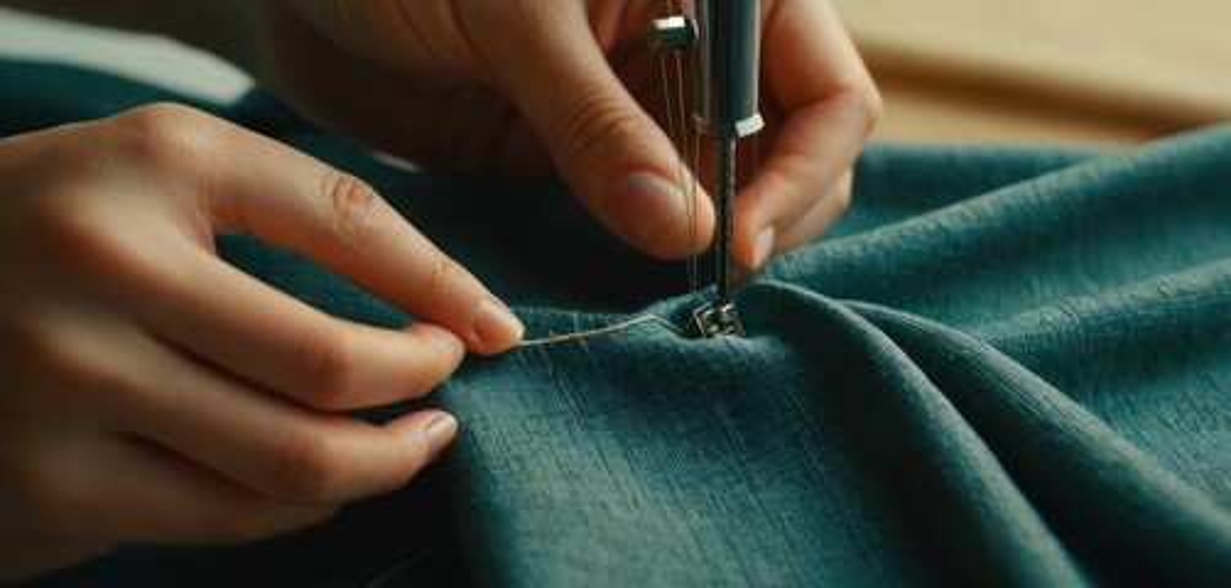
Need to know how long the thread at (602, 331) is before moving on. 0.042m
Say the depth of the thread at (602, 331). 0.511m
